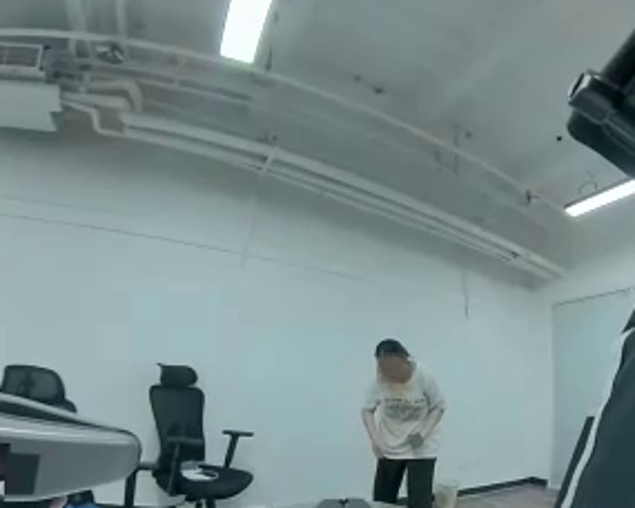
Could you check if the spot at pixel (319, 473) is closer to the camera than 600 cm?
1. No
2. Yes

2.

Could you check if the spot at pixel (404, 306) is closer to the camera than 200 cm?
1. No
2. Yes

1.

Could you check if the spot at pixel (328, 297) is closer to the camera than 200 cm?
1. Yes
2. No

2.

Could you check if the spot at pixel (261, 181) is closer to the camera than 500 cm?
1. Yes
2. No

1.

Could you check if the spot at pixel (232, 105) is closer to the camera than 500 cm?
1. Yes
2. No

1.

Could you check if the spot at pixel (239, 482) is closer to the camera than 310 cm?
1. No
2. Yes

2.

